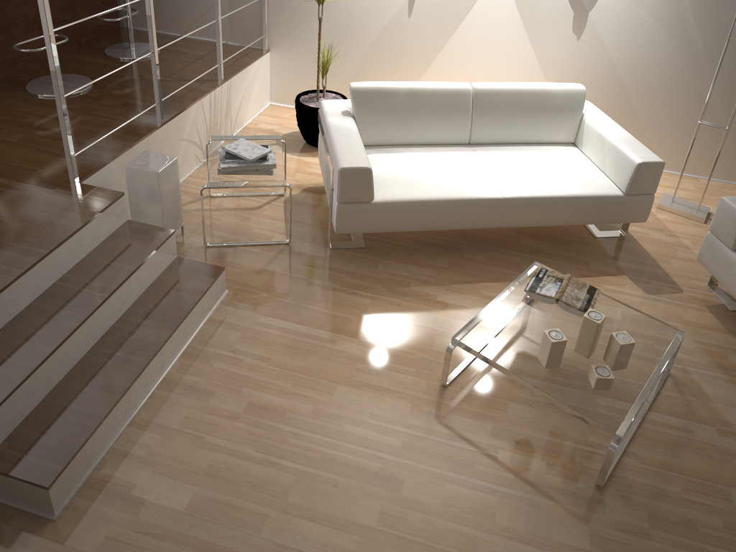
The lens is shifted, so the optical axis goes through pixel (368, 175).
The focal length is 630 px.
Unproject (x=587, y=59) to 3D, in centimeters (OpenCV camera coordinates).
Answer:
(152, -80, 435)

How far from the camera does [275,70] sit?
16.5ft

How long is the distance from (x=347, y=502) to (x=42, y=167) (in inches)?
84.3

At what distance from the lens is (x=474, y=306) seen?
3092 millimetres

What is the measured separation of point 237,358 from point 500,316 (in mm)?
1132

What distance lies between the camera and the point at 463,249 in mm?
3520

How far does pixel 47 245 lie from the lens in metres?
2.55

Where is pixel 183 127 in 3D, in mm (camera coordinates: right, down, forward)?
(-1135, -294, 3874)

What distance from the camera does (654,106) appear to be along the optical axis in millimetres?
4369

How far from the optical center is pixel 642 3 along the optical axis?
410 cm

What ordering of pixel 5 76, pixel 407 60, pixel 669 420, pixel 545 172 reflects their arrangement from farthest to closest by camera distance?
1. pixel 407 60
2. pixel 5 76
3. pixel 545 172
4. pixel 669 420

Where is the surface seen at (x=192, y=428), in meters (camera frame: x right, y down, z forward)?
(-0.66, 0.95, 2.36)

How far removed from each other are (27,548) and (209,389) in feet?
2.54

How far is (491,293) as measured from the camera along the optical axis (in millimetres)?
3191

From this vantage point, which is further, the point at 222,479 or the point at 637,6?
the point at 637,6

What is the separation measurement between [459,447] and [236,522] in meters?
0.84

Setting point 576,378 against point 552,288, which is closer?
point 576,378

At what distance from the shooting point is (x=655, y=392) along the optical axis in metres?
2.67

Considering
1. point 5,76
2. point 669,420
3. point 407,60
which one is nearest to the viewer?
point 669,420

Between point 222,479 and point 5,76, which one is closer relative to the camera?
point 222,479

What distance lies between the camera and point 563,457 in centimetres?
236

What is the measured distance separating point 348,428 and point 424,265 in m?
1.13

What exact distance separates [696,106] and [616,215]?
54.7 inches
